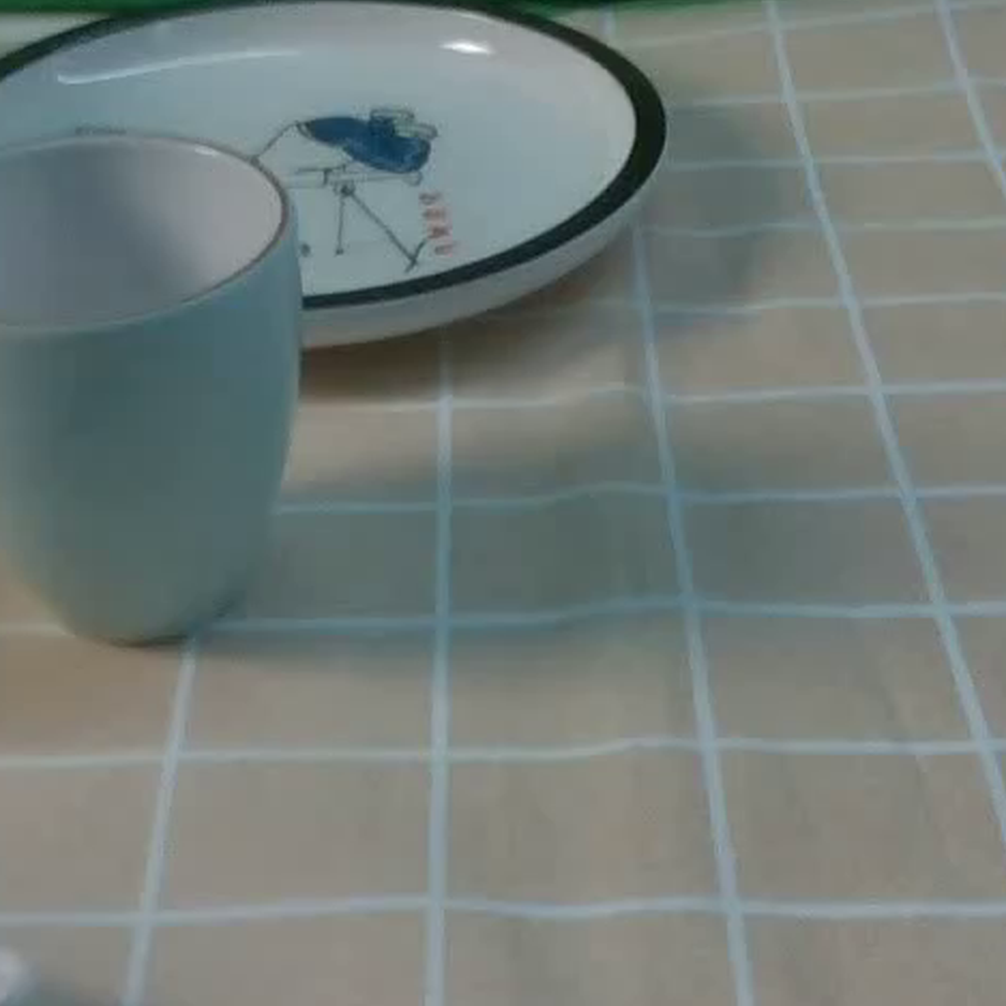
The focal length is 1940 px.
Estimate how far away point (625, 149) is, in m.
0.481
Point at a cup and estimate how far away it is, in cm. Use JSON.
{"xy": [89, 269], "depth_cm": 37.3}
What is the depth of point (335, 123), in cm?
53.2
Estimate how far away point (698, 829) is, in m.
0.331
